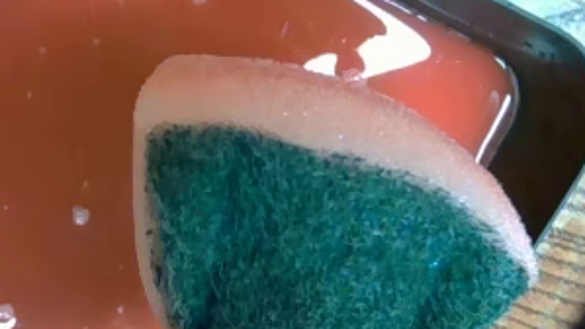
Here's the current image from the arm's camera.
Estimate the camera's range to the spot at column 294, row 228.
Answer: 7.7 cm
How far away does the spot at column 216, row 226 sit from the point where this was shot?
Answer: 7.7 cm
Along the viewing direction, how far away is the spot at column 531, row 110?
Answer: 19.7 cm
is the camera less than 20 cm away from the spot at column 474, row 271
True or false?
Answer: True
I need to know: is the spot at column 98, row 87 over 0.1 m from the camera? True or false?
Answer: True
